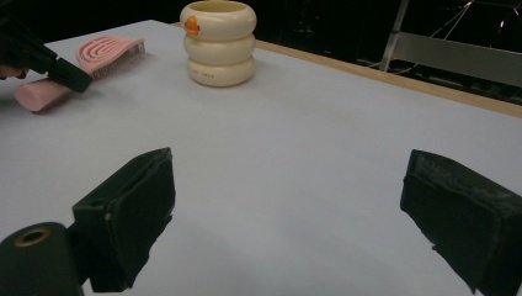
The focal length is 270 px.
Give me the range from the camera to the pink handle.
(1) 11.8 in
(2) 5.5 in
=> (1) 11.8 in
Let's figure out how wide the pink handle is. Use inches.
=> 1.1 in
